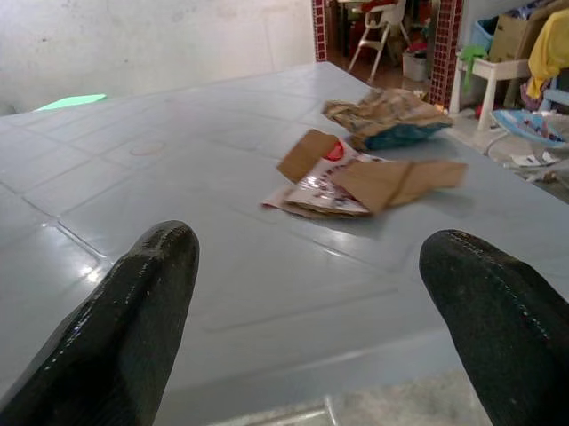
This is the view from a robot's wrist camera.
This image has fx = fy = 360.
Input: Check which of the spot at (382, 213) and the spot at (327, 69) is farther from the camera. Tell me briefly.
Output: The spot at (327, 69).
Input: What is the depth value of the spot at (156, 382)? In cm, please. Tell me briefly.
Output: Its depth is about 7.2 cm.
Input: Is the spot at (372, 176) farther from the camera than the spot at (248, 409), or is it the other way around? Tell me briefly.
Output: I'd go with the spot at (372, 176).
Input: Which has the lower depth value, the spot at (261, 159) or the cardboard near (369, 177)? Tell me briefly.
Output: Closer: the cardboard near (369, 177)
Input: Depth estimate for the spot at (357, 147), please. In cm, please. Tell me briefly.
Output: That's 42.9 cm.
Input: what's the real distance the cardboard near (369, 177) to the spot at (248, 409)
In cm, please. Tell me briefly.
Output: roughly 22.4 cm
